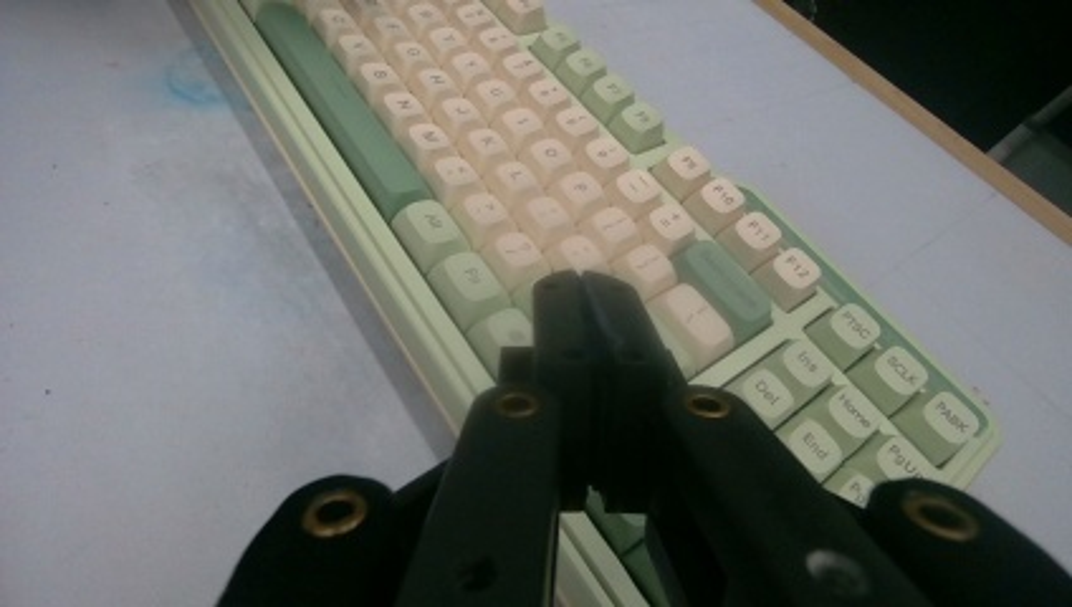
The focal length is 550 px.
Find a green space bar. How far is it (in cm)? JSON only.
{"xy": [377, 160], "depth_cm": 18.4}
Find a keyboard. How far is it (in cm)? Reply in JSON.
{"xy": [496, 170], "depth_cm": 19.3}
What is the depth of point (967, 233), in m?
0.313
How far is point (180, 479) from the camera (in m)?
0.139
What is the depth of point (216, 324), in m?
0.165
